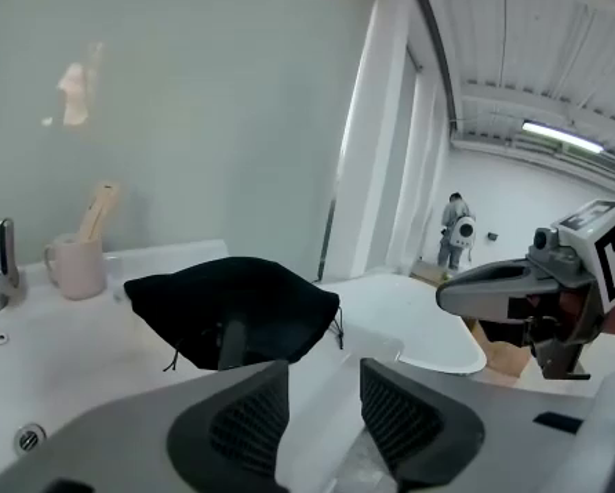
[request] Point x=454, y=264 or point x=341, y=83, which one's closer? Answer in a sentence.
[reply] It looks like point x=341, y=83 is nearer.
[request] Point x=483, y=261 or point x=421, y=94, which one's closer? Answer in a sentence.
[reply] It looks like point x=421, y=94 is nearer.
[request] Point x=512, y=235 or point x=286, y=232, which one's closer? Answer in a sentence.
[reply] It looks like point x=286, y=232 is nearer.
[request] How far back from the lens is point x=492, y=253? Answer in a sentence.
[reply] The camera is 301 cm from point x=492, y=253.
